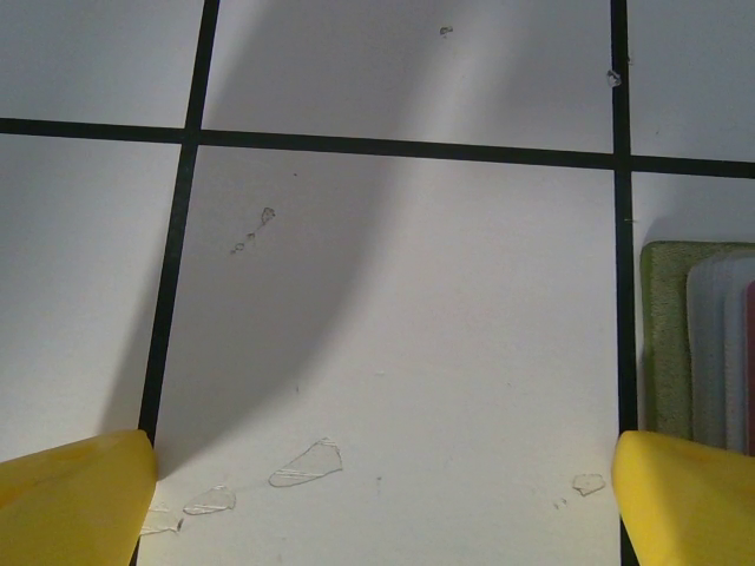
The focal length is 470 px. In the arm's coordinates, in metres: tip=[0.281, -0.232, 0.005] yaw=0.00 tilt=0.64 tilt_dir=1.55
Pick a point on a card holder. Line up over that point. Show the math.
Card holder: pixel (663, 354)
Where the gripper would land: (382, 453)
Gap right in the picture ≈ 0.060 m
Gap up in the picture ≈ 0.020 m
Picture right, in the arm's axes = (cos(yaw), sin(yaw)) = (cos(0.00), sin(0.00)) = (1.000, 0.000)
Picture up, in the arm's axes = (-sin(yaw), cos(yaw)) = (0.000, 1.000)
Move = gap right × picture right + gap up × picture up = 0.060 × (1.000, 0.000) + 0.020 × (0.000, 1.000) = (0.060, 0.020) m
Target = tip + move = (0.281, -0.232) + (0.060, 0.020) = (0.341, -0.212) m
Length of the move = √(0.060² + 0.020²) = 0.063 m
Lined up before the move (within 0.02 m)? 0.063 ≥ 0.02, so no
